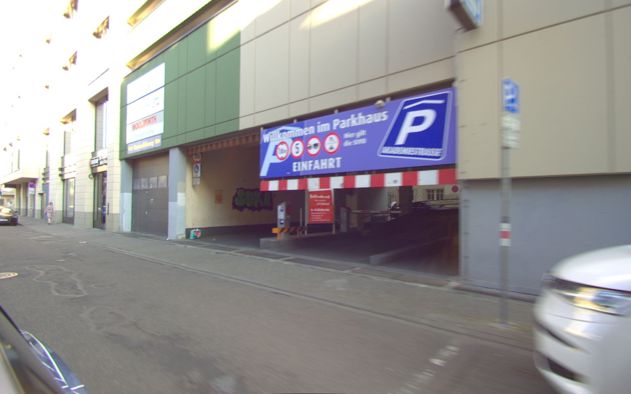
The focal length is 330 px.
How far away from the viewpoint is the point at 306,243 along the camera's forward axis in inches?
464

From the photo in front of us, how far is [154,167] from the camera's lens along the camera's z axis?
1637cm

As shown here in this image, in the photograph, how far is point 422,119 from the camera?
22.8 ft

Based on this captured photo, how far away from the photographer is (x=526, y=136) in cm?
555

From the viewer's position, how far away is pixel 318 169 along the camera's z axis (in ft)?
28.8

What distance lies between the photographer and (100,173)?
2098 centimetres

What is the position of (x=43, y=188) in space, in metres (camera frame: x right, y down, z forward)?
(-25.47, -0.64, 31.26)

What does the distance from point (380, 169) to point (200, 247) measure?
23.9ft

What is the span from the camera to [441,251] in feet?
35.2

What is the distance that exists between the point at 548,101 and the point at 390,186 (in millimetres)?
3200

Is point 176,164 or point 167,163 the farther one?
point 167,163

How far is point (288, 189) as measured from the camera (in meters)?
9.55

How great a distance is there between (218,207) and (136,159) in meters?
6.29

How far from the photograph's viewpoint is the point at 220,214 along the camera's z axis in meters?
16.0

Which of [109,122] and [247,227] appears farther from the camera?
[109,122]

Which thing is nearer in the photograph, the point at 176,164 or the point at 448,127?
the point at 448,127

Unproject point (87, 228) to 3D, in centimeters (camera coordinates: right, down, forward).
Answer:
(-1472, 208, 2164)

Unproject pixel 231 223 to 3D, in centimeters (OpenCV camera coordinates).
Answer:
(-397, 132, 1639)

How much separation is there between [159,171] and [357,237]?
33.1 ft

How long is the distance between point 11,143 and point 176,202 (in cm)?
3690

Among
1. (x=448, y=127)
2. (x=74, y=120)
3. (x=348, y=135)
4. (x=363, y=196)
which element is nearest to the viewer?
(x=448, y=127)

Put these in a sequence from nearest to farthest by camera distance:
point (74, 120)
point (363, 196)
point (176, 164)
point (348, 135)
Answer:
point (348, 135), point (176, 164), point (363, 196), point (74, 120)

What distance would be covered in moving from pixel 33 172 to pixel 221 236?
1106 inches
